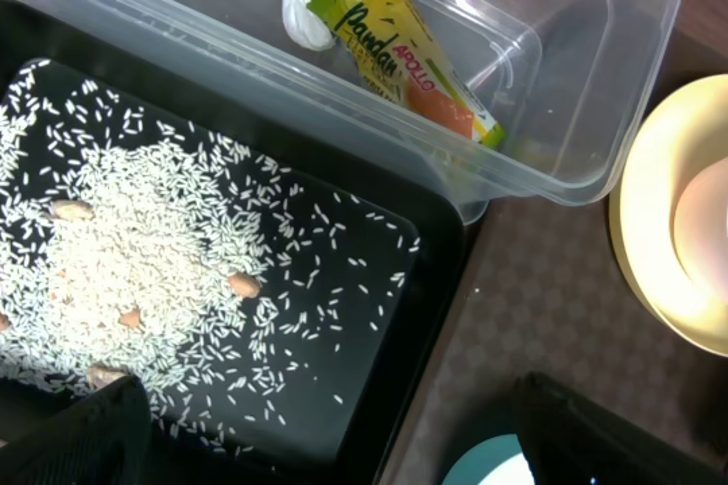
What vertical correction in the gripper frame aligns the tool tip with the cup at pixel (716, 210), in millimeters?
down: 23 millimeters
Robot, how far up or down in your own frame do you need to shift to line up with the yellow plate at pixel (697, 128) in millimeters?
up: 12 millimeters
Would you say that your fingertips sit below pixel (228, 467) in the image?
no
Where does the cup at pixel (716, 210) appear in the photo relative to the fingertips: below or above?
above
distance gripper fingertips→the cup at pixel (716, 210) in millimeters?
284 millimeters
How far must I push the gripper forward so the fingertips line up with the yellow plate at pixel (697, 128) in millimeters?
229 millimeters
